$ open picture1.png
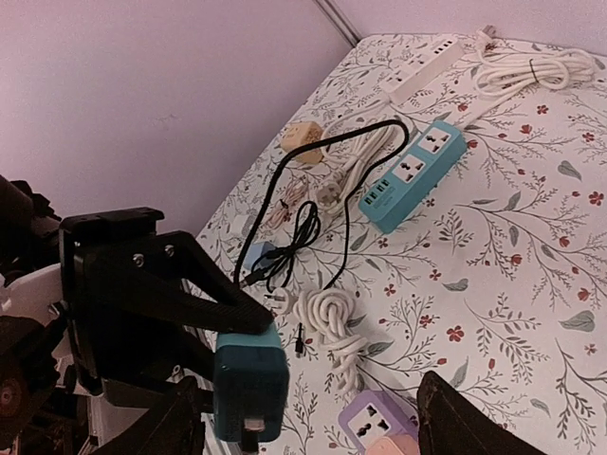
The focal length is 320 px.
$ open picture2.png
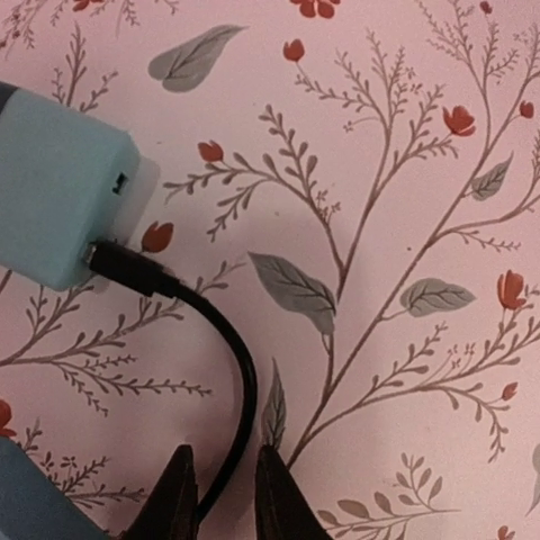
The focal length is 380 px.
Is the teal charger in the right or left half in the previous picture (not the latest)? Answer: right
